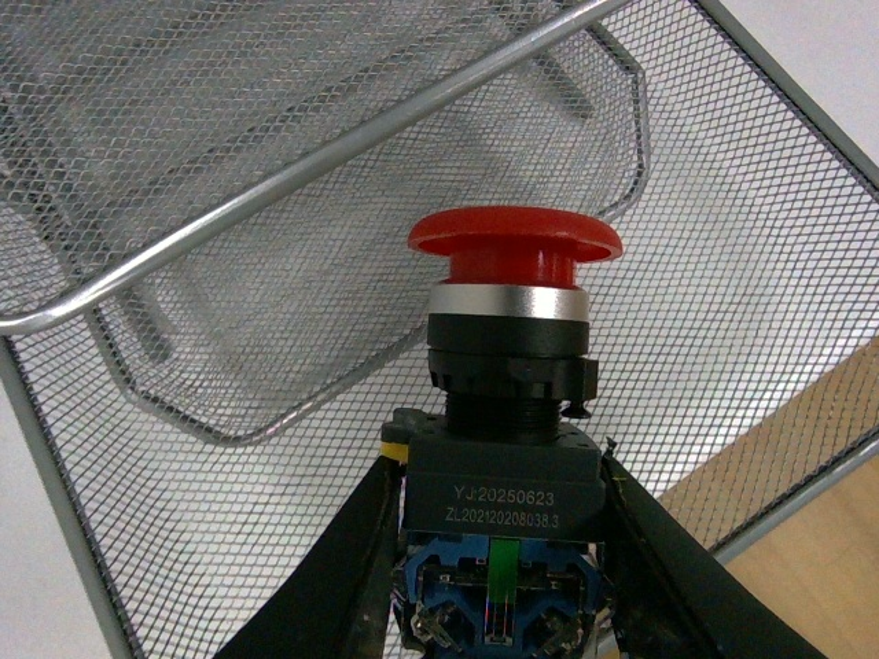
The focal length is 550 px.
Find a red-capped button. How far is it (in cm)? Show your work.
Pixel: (519, 246)
Edge pixels: (408, 240), (621, 251)
Apparent size = sqrt((621 - 408)^2 + (251 - 240)^2) = 213 px
Physical size ≈ 3.5 cm
Depth = focal length * physical size / apparent size = 550 * 3.5 / 213 = 9.0 cm
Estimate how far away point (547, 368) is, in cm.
8.6
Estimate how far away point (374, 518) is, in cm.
7.9
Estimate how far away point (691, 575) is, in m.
0.07
